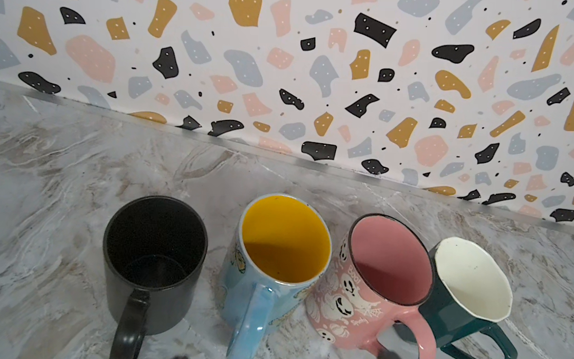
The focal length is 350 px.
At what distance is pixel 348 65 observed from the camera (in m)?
0.462

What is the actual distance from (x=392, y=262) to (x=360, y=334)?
0.245 feet

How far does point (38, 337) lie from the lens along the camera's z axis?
306mm

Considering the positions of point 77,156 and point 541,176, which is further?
point 541,176

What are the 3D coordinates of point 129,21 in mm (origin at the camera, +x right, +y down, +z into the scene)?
(-187, -173, 416)

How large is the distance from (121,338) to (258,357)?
14.4cm

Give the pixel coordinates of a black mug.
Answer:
[153, 264]

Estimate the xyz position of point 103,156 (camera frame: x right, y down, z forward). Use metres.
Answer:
(-0.225, -0.026, 0.434)

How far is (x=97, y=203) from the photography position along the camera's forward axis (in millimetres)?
395

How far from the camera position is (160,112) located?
510 millimetres

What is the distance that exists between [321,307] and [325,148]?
26.5 centimetres

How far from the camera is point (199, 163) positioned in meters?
0.475

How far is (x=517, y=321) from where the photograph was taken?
1.598 ft

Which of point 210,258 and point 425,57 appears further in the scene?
point 425,57

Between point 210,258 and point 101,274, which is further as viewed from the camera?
point 210,258

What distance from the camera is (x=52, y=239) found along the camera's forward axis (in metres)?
0.357

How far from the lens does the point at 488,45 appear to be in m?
0.443

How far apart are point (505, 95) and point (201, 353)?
0.493 meters
